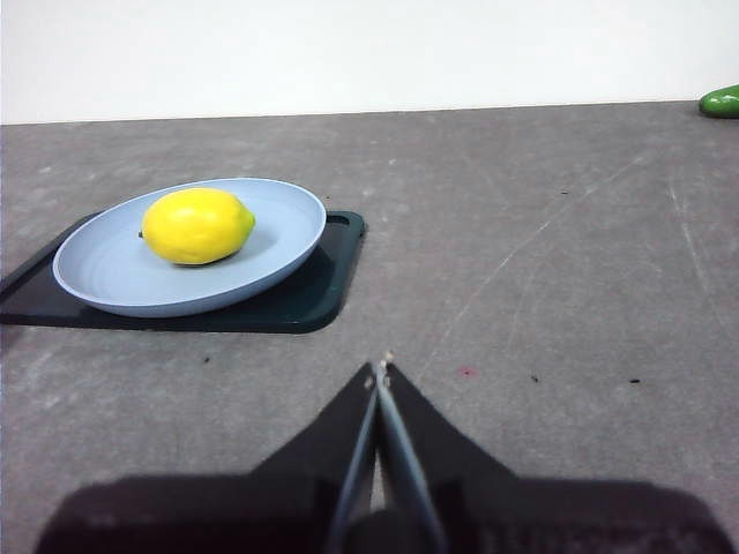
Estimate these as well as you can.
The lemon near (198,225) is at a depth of three hundred seventy-two millimetres.
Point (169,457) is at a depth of two hundred sixty-six millimetres.
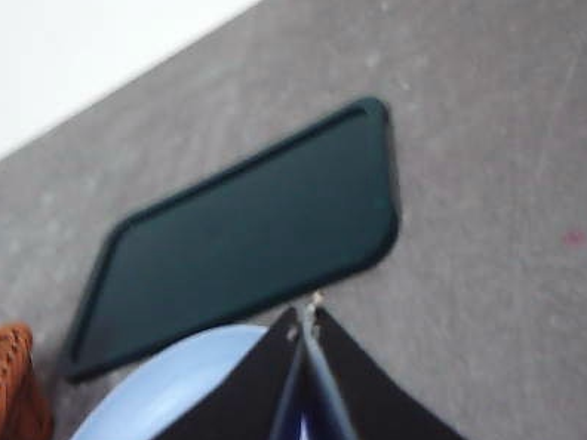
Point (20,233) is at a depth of seven hundred thirty-four millimetres.
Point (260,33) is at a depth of seven hundred twenty millimetres.
